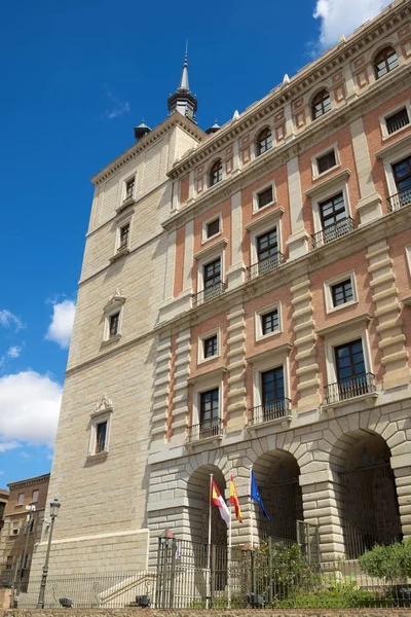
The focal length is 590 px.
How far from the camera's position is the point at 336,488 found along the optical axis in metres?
20.4

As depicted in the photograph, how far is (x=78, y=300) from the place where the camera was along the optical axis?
126ft

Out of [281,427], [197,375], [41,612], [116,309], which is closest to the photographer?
[41,612]

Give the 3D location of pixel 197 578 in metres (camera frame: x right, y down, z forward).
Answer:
(-0.30, 10.38, 22.75)

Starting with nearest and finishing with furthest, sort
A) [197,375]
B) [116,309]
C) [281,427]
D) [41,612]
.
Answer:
[41,612] < [281,427] < [197,375] < [116,309]

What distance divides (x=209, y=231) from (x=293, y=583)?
59.5 feet

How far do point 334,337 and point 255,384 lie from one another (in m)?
3.94

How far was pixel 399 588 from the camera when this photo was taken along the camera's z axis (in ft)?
50.3

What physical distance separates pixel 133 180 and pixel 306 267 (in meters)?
18.9

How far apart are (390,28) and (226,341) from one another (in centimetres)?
1584

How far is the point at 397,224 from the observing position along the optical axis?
2195cm

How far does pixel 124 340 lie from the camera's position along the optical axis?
106ft

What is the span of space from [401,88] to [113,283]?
19.3 meters

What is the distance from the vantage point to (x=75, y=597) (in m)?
25.5

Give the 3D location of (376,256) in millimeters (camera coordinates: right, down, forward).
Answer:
(6413, -1945, 22156)

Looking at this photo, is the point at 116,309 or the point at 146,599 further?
the point at 116,309

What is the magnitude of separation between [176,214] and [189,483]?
1510 centimetres

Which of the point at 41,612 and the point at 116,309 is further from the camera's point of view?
the point at 116,309

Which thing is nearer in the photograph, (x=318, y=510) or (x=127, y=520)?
(x=318, y=510)

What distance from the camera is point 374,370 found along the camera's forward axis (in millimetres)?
20406

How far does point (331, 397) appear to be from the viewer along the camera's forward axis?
21.1 m

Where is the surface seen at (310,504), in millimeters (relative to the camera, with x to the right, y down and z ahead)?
(3639, 6763, 20422)

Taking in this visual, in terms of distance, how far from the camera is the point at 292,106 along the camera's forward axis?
29672mm
